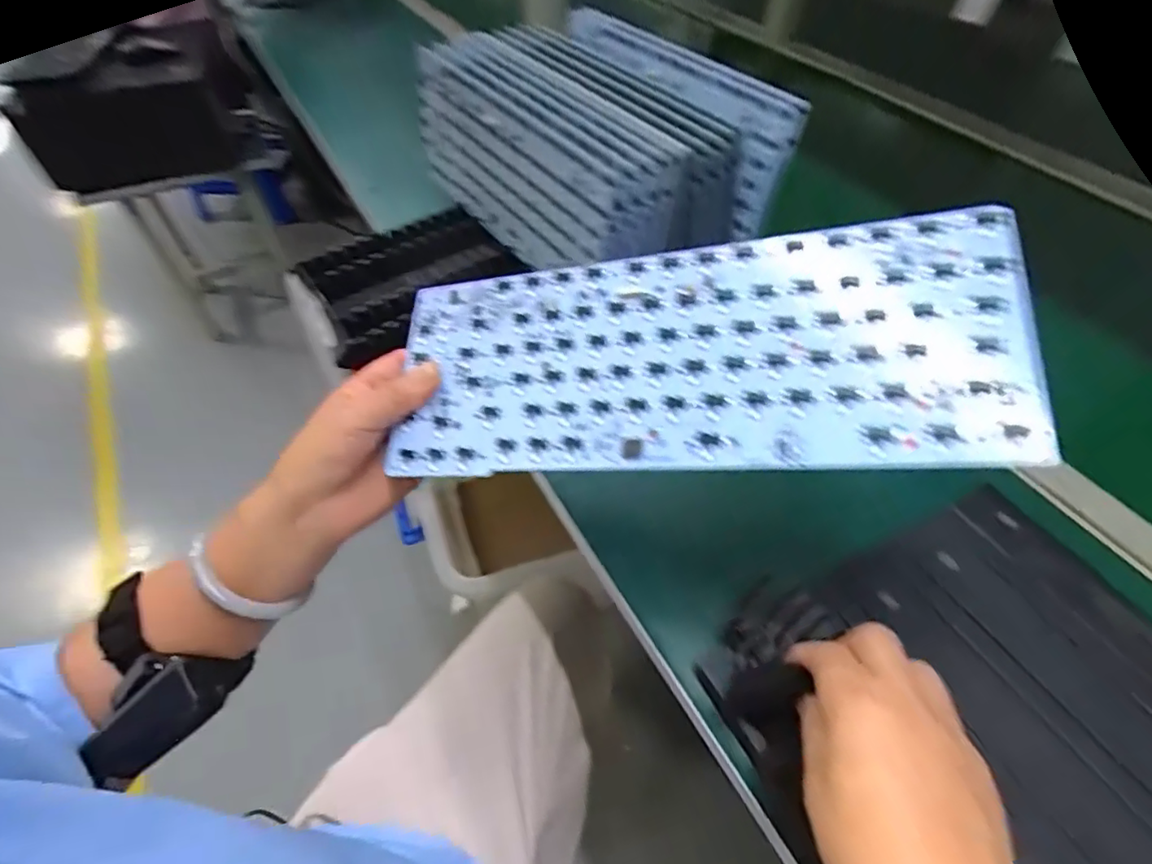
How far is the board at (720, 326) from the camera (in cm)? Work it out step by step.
Endpoints: (406, 351), (1038, 334)
Physical size ≈ 32.1 cm
Apparent size = sqrt((1038 - 406)^2 + (351 - 334)^2) = 632 px
Focal length ≈ 570 px
Depth = focal length * physical size / apparent size = 570 * 32.1 / 632 = 29.0 cm
